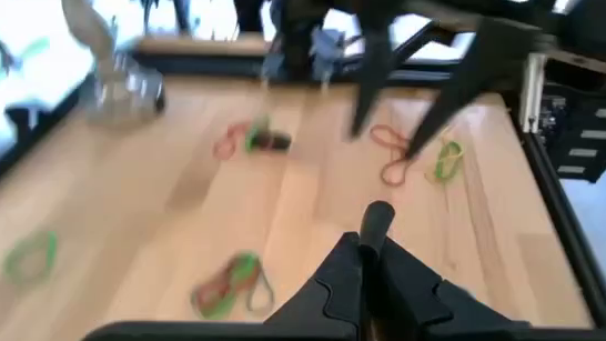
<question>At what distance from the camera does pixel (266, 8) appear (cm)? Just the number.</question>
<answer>92.5</answer>
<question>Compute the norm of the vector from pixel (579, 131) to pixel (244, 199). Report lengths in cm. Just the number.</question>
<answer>59.3</answer>
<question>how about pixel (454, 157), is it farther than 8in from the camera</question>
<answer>Yes</answer>
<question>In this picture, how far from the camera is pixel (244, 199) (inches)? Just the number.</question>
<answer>18.1</answer>
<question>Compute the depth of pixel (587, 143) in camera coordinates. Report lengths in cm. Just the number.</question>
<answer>62.2</answer>
